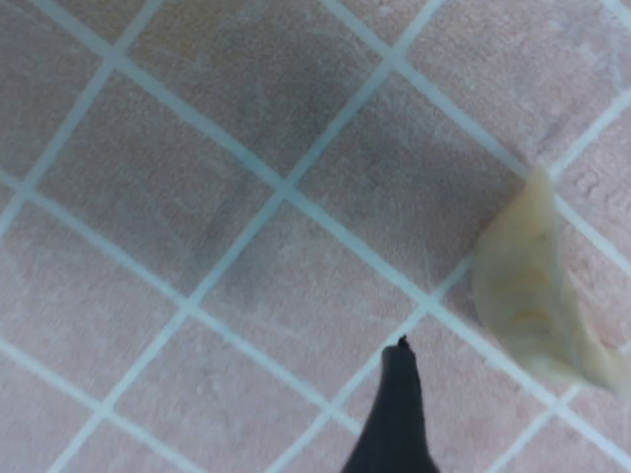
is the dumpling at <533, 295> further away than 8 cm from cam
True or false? true
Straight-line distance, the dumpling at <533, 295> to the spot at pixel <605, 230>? 2.5 cm
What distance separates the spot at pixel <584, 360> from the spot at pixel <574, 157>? 5.5 cm
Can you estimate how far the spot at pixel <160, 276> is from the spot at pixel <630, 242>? 12.2 cm
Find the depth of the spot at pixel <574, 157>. 14.8 cm
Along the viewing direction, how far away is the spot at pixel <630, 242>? 15.4 cm
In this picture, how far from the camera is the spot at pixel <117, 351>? 16.3 cm
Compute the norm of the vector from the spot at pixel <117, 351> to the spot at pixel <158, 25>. 8.5 cm
